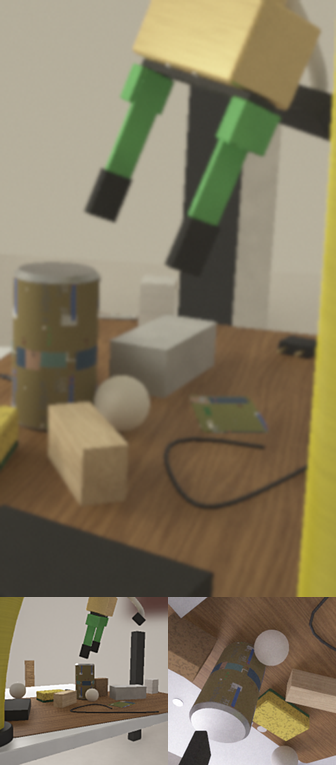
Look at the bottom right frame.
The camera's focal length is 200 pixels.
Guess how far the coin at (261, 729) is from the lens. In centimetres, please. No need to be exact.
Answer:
39
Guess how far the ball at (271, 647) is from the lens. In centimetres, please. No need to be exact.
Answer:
23
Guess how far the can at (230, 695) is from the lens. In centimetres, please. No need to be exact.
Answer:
20
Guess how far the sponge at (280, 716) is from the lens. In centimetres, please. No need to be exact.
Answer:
31
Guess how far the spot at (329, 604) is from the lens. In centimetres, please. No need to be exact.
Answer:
23
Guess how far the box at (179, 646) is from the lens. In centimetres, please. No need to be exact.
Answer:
24
